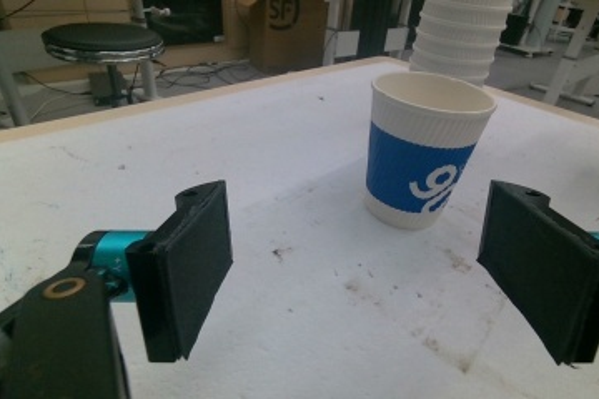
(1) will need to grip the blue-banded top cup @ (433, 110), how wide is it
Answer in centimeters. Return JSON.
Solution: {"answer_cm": 6.3}
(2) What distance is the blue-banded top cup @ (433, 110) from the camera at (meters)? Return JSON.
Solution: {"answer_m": 0.203}
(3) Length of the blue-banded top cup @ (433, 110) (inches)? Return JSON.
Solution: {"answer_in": 4.2}
